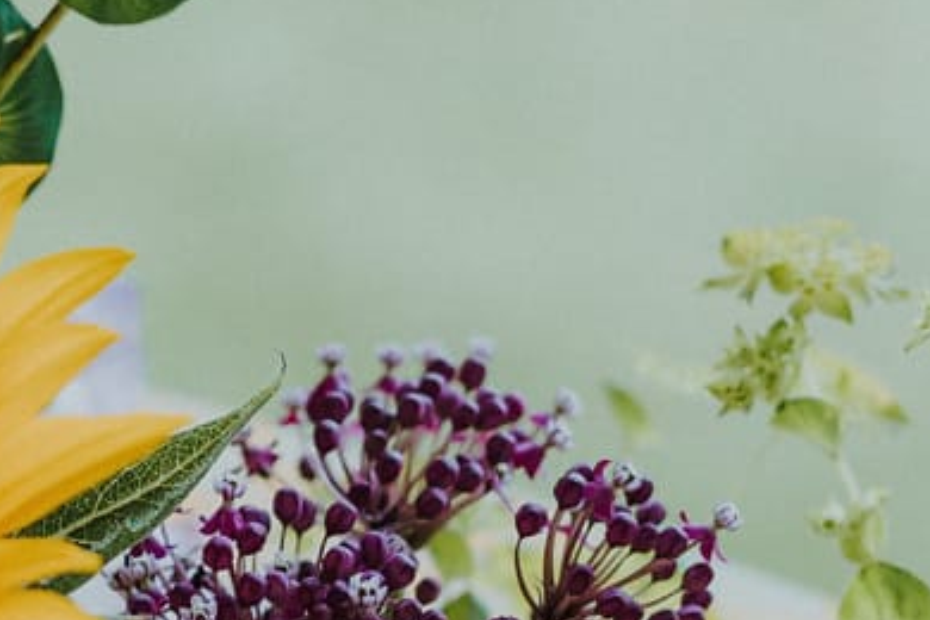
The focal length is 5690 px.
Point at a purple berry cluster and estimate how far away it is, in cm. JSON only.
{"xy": [380, 599], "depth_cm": 59.1}
